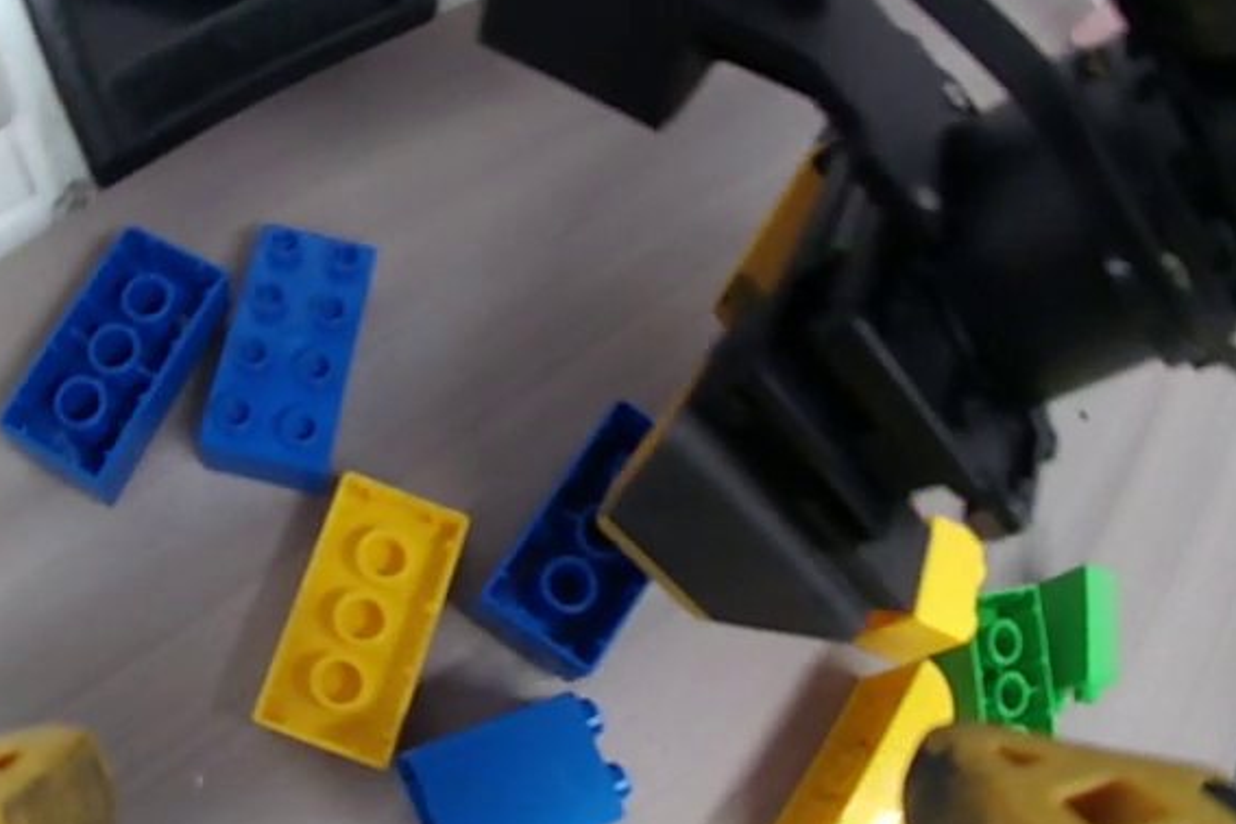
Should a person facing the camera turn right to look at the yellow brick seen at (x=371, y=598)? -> Yes
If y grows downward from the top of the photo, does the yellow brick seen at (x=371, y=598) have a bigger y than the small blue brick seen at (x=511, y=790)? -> No
